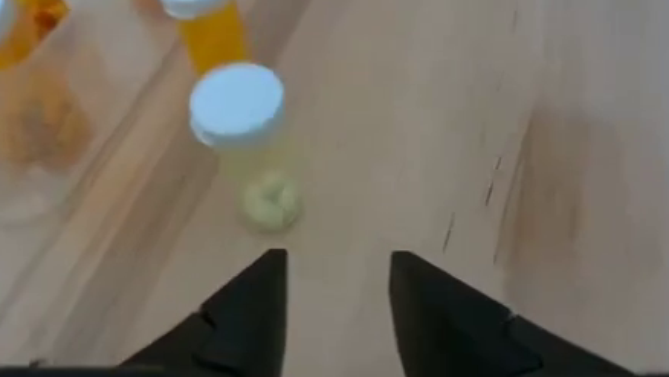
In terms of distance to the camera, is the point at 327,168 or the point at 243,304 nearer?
the point at 243,304

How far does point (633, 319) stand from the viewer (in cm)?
15.6

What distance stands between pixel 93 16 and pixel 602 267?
0.22 m

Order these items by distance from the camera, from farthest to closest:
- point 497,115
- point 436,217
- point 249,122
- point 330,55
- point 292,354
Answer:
1. point 330,55
2. point 497,115
3. point 436,217
4. point 292,354
5. point 249,122

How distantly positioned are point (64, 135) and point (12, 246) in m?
0.05

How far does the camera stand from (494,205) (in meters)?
0.18

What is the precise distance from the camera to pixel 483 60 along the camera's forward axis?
21.9 cm

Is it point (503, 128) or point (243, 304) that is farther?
point (503, 128)

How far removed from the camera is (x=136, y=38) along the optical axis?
0.23 metres

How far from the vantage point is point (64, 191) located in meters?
0.19

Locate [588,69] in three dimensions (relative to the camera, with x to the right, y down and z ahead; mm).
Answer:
(105, -49, 212)

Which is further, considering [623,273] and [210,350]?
[623,273]

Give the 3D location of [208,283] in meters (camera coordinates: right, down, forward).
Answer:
(-0.045, 0.034, 0.172)

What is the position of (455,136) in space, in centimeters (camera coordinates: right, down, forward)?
(4.7, -2.0, 19.8)

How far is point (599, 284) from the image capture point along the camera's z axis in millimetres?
163

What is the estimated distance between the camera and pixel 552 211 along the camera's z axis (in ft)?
0.58

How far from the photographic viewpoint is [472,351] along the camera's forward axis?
0.07m

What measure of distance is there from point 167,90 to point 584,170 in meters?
0.18

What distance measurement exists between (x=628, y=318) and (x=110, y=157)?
19.9 centimetres

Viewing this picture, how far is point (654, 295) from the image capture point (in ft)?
0.52

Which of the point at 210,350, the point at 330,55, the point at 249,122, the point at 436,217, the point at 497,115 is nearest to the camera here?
the point at 210,350

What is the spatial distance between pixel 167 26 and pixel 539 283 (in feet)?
0.67

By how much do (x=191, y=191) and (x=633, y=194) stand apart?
162 mm
